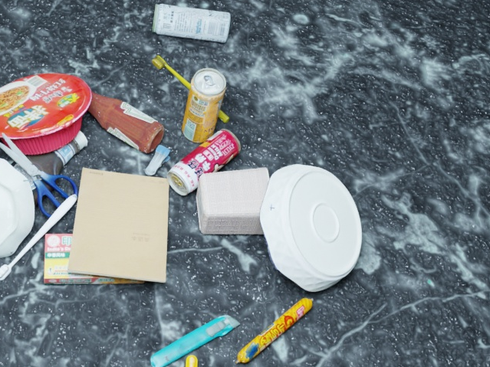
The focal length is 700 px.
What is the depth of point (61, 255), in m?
1.091
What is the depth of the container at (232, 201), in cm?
114.7
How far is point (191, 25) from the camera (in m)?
1.329
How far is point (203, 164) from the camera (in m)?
1.173
